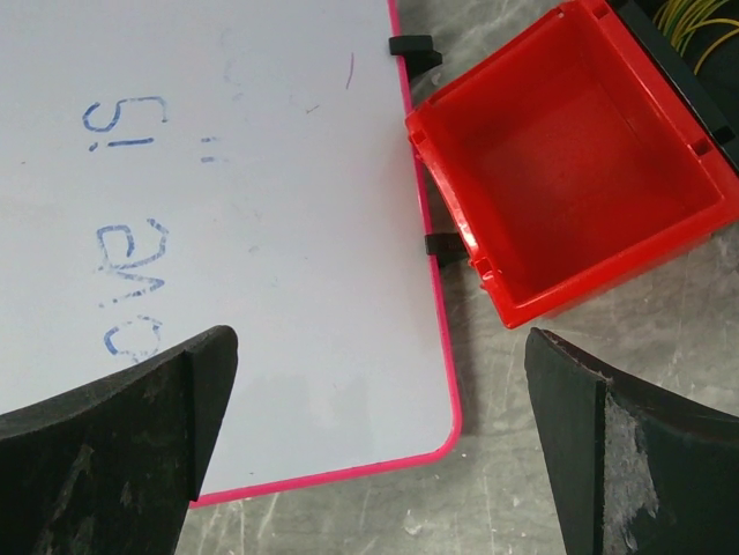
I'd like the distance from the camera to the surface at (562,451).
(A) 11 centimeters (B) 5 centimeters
(A)
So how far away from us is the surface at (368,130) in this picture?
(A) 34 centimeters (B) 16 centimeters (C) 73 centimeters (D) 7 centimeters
(A)
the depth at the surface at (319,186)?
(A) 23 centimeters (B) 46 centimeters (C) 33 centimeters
(C)
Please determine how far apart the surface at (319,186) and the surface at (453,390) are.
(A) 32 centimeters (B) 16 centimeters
(B)
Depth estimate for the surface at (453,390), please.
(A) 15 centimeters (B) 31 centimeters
(B)
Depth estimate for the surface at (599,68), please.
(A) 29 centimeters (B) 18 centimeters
(A)
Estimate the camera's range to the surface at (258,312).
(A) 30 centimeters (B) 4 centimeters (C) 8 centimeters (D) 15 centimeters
(A)
